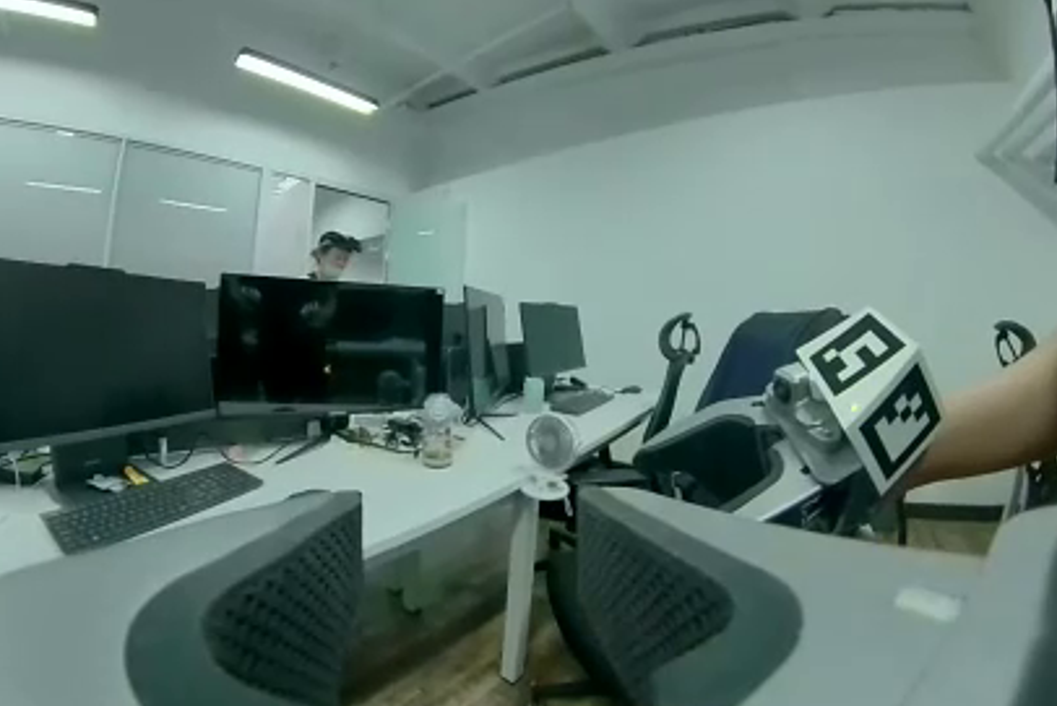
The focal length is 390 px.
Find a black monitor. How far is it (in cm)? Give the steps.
Position in the image: (300, 345)
Opposite edges: (329, 282), (329, 410)
Span in the image = 410 - 282 = 128 px
True span: about 34.6 cm
Distance = focal length * true span / span in the image = 390 * 34.6 / 128 = 105.4 cm
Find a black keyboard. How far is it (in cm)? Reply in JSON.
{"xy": [191, 491], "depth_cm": 62.3}
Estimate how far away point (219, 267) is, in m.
2.95
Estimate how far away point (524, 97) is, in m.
3.69
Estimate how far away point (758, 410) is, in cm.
24.7
